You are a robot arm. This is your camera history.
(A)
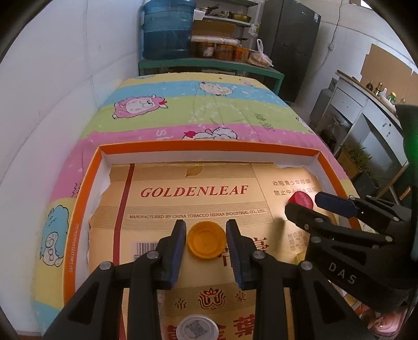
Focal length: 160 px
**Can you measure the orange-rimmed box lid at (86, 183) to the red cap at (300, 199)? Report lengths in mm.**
222

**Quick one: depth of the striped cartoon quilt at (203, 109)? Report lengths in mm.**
284

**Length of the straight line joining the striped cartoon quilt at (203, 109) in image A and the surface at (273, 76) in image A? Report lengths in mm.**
751

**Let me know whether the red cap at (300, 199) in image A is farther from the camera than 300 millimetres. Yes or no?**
no

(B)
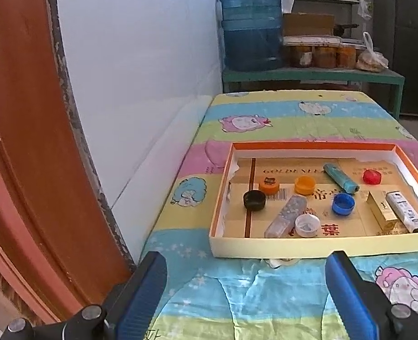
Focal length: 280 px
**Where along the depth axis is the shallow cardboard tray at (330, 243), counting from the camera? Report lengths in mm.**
266

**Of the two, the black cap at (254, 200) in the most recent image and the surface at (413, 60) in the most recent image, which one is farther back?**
surface at (413, 60) in the most recent image

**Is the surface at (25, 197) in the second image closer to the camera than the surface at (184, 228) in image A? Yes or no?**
no

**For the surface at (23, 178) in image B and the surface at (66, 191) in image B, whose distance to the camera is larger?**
surface at (66, 191) in image B

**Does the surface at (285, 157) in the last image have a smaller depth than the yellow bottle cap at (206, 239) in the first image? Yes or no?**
no

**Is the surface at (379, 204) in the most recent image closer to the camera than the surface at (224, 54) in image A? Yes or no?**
yes

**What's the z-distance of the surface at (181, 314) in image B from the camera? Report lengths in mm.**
247

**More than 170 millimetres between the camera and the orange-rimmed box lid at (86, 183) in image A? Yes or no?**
no

